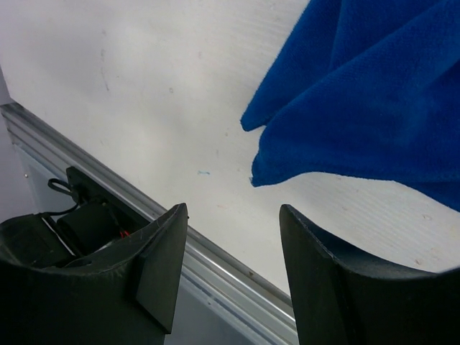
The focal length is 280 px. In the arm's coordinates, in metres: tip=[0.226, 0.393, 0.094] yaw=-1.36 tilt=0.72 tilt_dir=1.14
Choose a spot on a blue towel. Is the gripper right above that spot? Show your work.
Blue towel: at (356, 98)
Spot straight below the gripper: (296, 161)
Offset right in the picture ≈ 0.037 m
Offset up in the picture ≈ 0.052 m
Picture right, in the arm's axes = (cos(yaw), sin(yaw)) = (cos(-1.36), sin(-1.36)) = (0.209, -0.978)
Picture up, in the arm's axes = (-sin(yaw), cos(yaw)) = (0.978, 0.209)
Move = offset right × picture right + offset up × picture up = 0.037 × (0.209, -0.978) + 0.052 × (0.978, 0.209) = (0.059, -0.025) m
Target = tip + move = (0.226, 0.393) + (0.059, -0.025) = (0.285, 0.368) m
Length of the move = √(0.059² + (-0.025)²) = 0.064 m
Lined up (within 0.02 m)? 0.064 ≥ 0.02, so no
